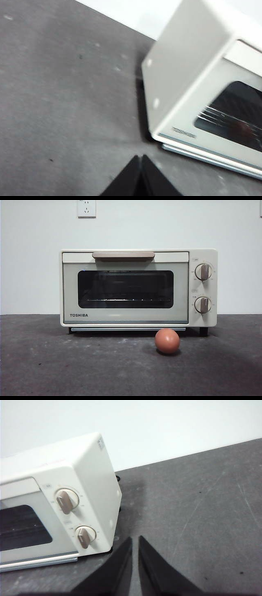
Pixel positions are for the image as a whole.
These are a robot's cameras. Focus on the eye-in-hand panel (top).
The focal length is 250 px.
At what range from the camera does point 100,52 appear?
532mm

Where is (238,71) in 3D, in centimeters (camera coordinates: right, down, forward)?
(12.5, -3.1, 28.5)

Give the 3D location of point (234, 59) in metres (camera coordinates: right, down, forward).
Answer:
(0.116, -0.043, 0.273)

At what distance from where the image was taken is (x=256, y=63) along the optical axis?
0.28 meters

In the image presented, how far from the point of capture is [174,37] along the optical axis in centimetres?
39.6

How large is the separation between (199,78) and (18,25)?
34.5 cm

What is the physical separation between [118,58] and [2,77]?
0.852 feet

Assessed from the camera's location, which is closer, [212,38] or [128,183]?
[128,183]

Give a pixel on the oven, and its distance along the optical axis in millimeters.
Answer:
(219, 80), 292 millimeters

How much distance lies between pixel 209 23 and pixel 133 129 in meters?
0.19

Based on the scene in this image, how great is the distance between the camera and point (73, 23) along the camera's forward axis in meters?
0.57

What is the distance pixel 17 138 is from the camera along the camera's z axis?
11.14 inches

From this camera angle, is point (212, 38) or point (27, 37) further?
point (27, 37)

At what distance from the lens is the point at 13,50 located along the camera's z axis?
39.7cm

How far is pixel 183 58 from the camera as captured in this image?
0.34m

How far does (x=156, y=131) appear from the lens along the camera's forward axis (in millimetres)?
345

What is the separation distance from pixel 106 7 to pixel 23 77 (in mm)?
414

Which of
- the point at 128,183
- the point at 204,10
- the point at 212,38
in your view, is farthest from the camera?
the point at 204,10
